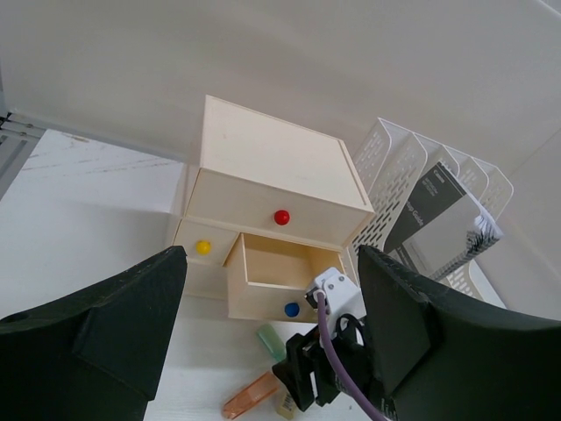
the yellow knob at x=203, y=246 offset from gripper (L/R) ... 9 cm to the left.
